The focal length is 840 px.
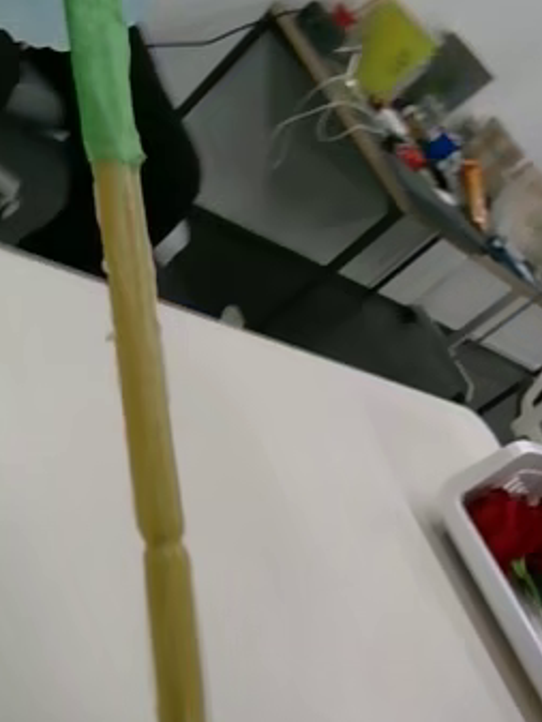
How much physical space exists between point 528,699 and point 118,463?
1.592ft

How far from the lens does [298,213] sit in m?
3.161

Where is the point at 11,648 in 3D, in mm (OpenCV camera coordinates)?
(-123, 136, 381)

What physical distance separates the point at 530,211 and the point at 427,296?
1.213 metres

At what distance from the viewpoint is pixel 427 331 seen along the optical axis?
4152 millimetres

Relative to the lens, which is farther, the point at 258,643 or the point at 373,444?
the point at 373,444

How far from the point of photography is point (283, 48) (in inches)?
98.64

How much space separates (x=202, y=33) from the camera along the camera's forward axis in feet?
7.688

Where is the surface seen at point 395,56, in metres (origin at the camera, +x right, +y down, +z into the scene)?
(0.349, -0.860, 2.487)

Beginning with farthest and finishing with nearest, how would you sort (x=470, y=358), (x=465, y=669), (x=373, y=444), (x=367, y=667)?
(x=470, y=358) > (x=373, y=444) > (x=465, y=669) > (x=367, y=667)

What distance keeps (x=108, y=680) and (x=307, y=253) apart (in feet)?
9.957

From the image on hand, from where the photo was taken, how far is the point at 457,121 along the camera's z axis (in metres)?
3.038

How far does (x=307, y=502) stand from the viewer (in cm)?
69.3

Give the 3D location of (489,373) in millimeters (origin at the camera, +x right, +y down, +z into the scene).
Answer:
(1133, 75, 4464)

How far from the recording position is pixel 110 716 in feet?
1.308

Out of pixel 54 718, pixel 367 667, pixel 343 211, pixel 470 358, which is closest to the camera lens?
pixel 54 718

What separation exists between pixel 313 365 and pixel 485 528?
0.238 meters

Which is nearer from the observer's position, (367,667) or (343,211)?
(367,667)

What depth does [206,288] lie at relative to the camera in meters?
2.664

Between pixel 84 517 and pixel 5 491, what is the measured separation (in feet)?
0.176

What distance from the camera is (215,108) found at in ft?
8.515

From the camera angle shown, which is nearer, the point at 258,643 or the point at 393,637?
the point at 258,643

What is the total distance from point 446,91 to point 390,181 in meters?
0.800
